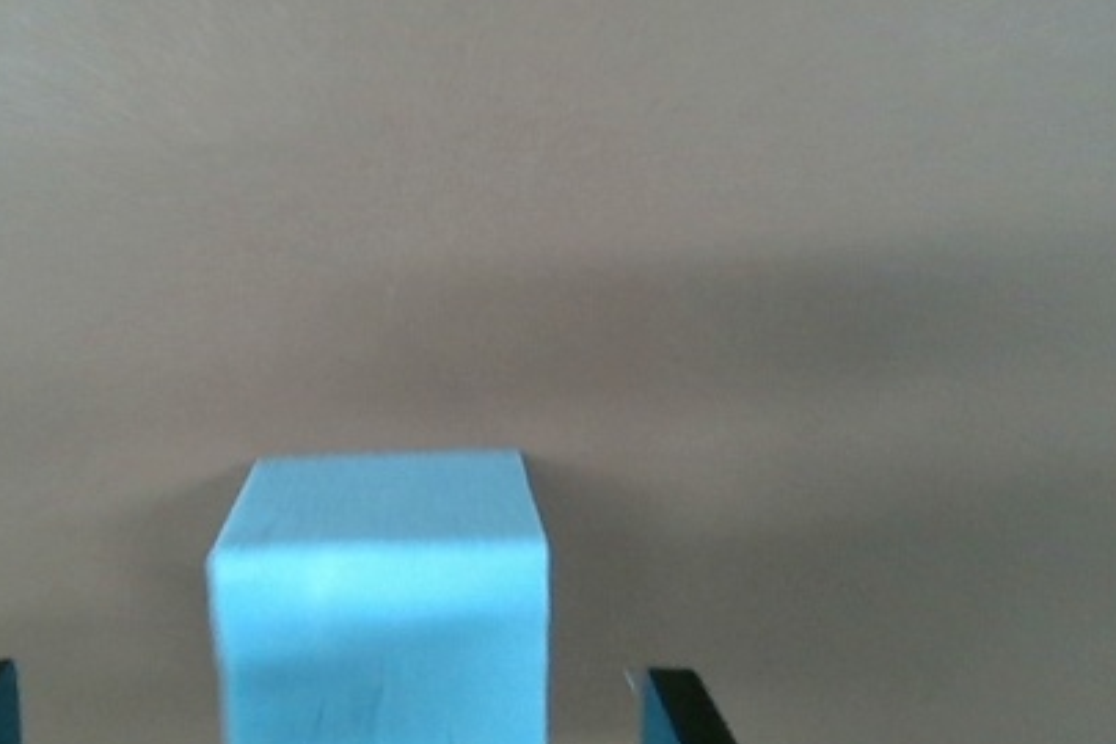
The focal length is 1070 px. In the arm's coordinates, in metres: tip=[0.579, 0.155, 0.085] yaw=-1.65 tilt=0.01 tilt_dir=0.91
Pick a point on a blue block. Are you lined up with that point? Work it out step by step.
Blue block: pixel (378, 582)
Going straight down, the gripper lands at: (342, 684)
Error right in the picture ≈ 0.006 m
Error up in the picture ≈ 0.017 m
Picture right, in the arm's axes = (cos(yaw), sin(yaw)) = (cos(-1.65), sin(-1.65)) = (-0.079, -0.997)
Picture up, in the arm's axes = (-sin(yaw), cos(yaw)) = (0.997, -0.079)
Move = error right × picture right + error up × picture up = 0.006 × (-0.079, -0.997) + 0.017 × (0.997, -0.079) = (0.016, -0.007) m
Goal = tip + move = (0.579, 0.155) + (0.016, -0.007) = (0.595, 0.148) m
Length of the move = √(0.016² + (-0.007)²) = 0.017 m
Lined up (within 0.02 m)? 0.017 < 0.02, so yes
